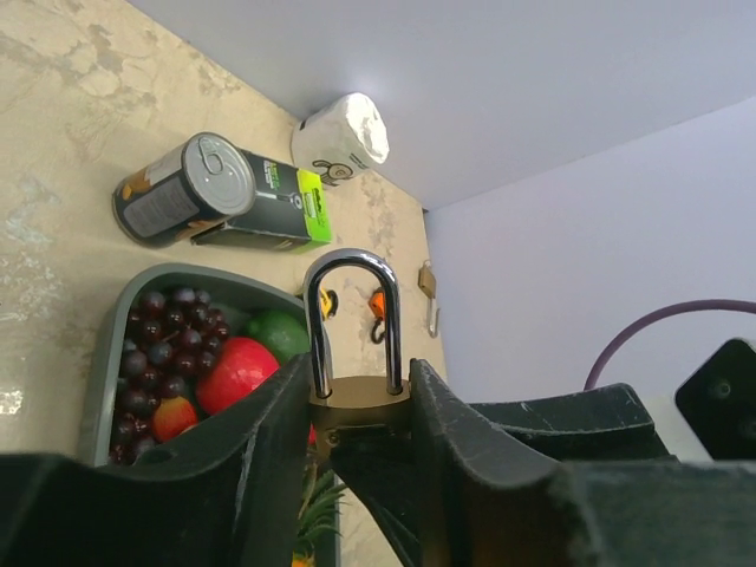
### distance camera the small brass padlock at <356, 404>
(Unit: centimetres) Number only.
12.9

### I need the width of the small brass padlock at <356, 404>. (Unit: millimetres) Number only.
24

